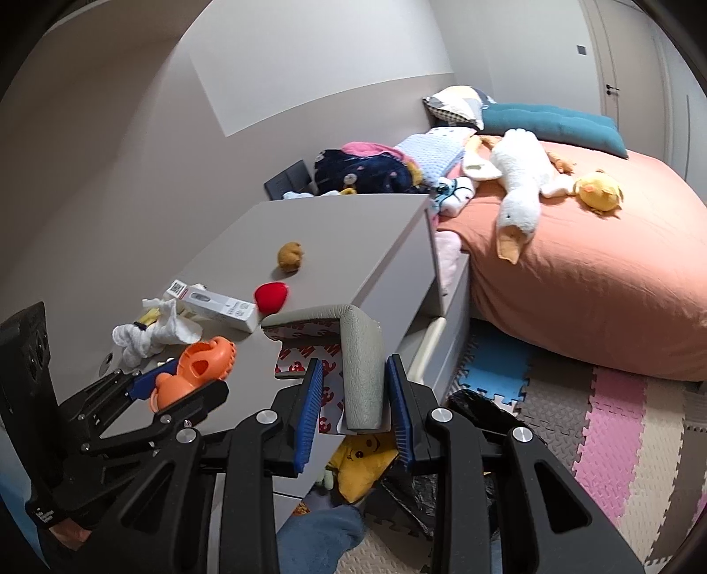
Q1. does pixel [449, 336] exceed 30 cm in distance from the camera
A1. yep

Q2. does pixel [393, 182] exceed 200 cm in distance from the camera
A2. nope

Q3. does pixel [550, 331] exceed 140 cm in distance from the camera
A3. nope

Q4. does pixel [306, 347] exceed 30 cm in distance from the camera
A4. nope

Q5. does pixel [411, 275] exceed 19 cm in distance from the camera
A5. yep

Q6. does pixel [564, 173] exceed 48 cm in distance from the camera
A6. yep

